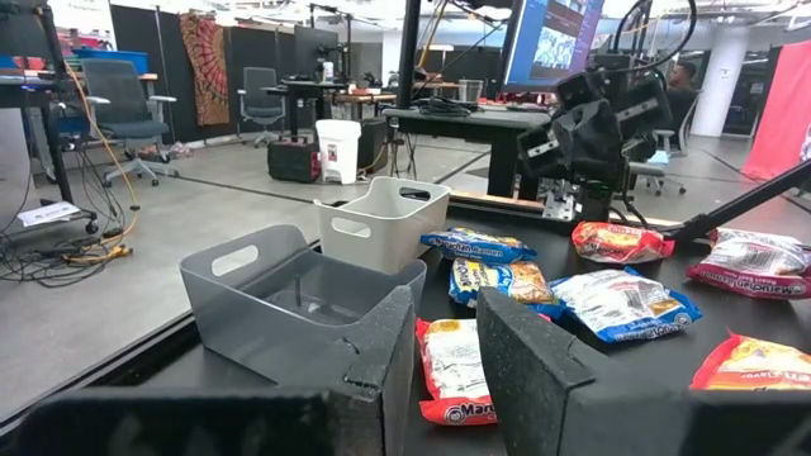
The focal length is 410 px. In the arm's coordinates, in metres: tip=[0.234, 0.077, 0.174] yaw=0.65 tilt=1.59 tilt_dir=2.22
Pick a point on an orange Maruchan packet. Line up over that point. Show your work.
Orange Maruchan packet: pixel (750, 362)
Going straight down, the gripper lands: below the picture
Offset right in the picture ~ 0.281 m
Offset up in the picture ~ 0.188 m
Picture right, in the arm's axes = (cos(yaw), sin(yaw)) = (cos(0.65), sin(0.65)) = (0.796, 0.605)
Picture up, in the arm's axes = (-sin(yaw), cos(yaw)) = (-0.605, 0.796)
Move = offset right * picture right + offset up * picture up = 0.281 * (0.796, 0.605) + 0.188 * (-0.605, 0.796) = (0.110, 0.320) m
Target = tip + move = (0.234, 0.077) + (0.110, 0.320) = (0.344, 0.397) m
Length of the move = sqrt(0.110**2 + 0.320**2) = 0.338 m
Lined up to begin with (within 0.02 m)? 0.338 >= 0.02, so no
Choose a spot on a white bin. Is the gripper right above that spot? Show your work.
White bin: pixel (373, 228)
Going straight down, the gripper lands: below the picture
Offset right in the picture ~ -0.051 m
Offset up in the picture ~ 0.383 m
Picture right, in the arm's axes = (cos(yaw), sin(yaw)) = (cos(0.65), sin(0.65)) = (0.796, 0.605)
Picture up, in the arm's axes = (-sin(yaw), cos(yaw)) = (-0.605, 0.796)
Move = offset right * picture right + offset up * picture up = -0.051 * (0.796, 0.605) + 0.383 * (-0.605, 0.796) = (-0.272, 0.274) m
Target = tip + move = (0.234, 0.077) + (-0.272, 0.274) = (-0.038, 0.351) m
Length of the move = sqrt((-0.272)**2 + 0.274**2) = 0.386 m
Lined up (within 0.02 m)? 0.386 >= 0.02, so no
